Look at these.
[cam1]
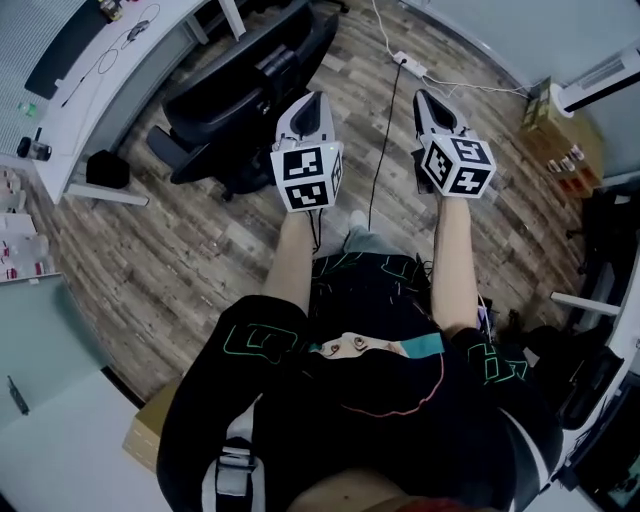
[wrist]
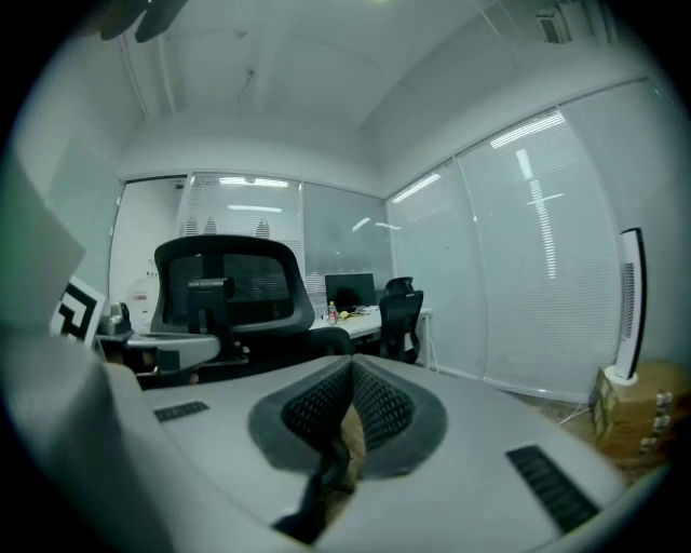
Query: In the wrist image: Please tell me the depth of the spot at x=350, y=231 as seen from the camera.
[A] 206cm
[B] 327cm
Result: [A] 206cm
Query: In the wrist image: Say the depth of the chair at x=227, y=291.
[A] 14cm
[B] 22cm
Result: [B] 22cm
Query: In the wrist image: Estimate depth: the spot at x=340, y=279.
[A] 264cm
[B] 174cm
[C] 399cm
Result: [B] 174cm
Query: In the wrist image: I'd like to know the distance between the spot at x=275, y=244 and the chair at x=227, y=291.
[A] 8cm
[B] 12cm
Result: [B] 12cm
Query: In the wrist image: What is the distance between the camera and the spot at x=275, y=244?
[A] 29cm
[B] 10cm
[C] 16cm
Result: [A] 29cm
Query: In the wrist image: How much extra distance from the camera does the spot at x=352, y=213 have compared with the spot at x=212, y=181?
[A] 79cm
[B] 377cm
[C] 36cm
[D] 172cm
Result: [A] 79cm
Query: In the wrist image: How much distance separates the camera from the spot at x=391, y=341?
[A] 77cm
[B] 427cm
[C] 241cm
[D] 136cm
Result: [D] 136cm
